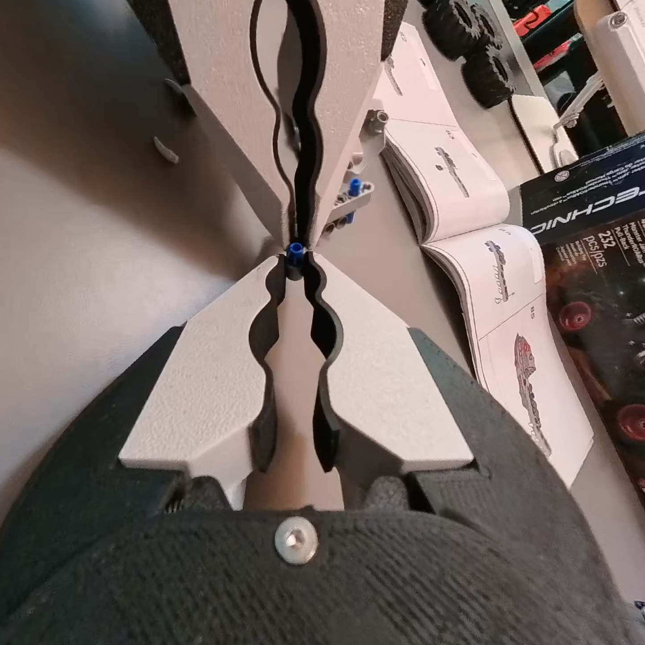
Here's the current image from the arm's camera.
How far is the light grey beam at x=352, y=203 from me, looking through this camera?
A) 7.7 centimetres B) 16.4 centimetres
B
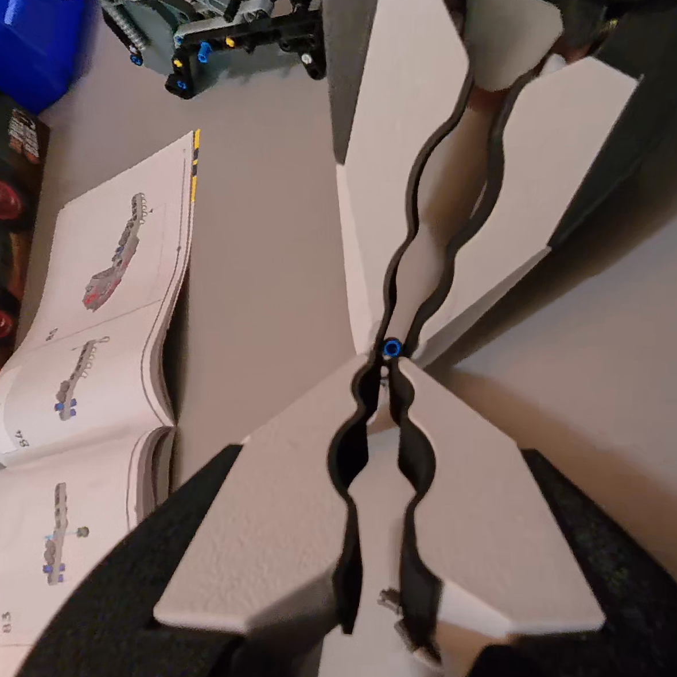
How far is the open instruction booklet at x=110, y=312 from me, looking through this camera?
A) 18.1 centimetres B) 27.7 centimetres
B
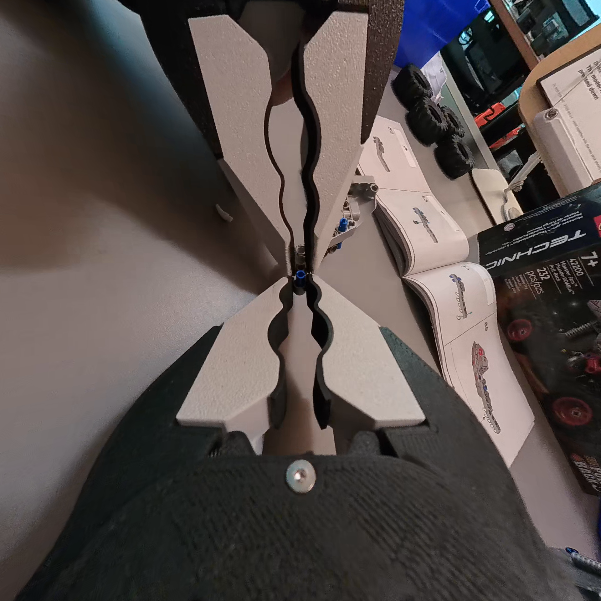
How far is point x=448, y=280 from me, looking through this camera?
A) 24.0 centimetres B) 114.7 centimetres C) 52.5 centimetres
A
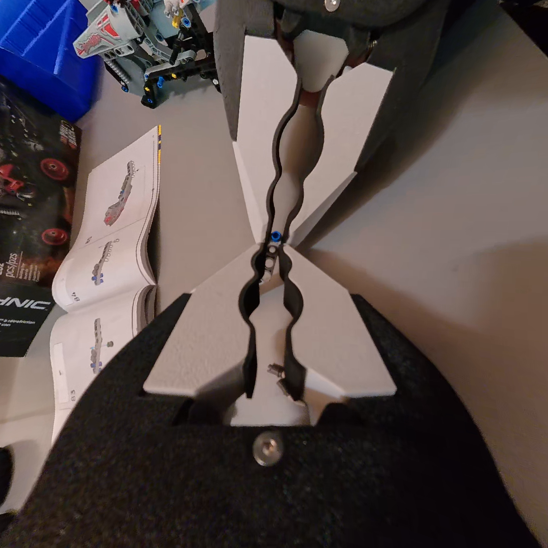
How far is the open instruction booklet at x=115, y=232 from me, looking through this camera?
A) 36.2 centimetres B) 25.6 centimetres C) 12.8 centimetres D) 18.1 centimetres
B
